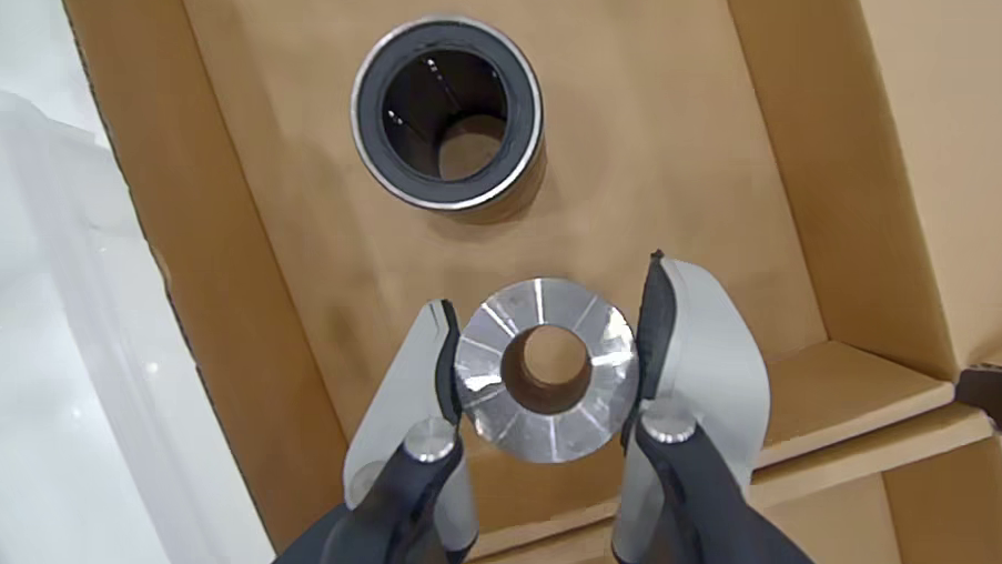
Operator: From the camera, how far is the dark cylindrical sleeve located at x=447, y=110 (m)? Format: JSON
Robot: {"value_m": 0.185}
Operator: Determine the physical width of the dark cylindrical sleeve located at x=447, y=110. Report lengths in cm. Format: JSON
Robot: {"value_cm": 5.1}
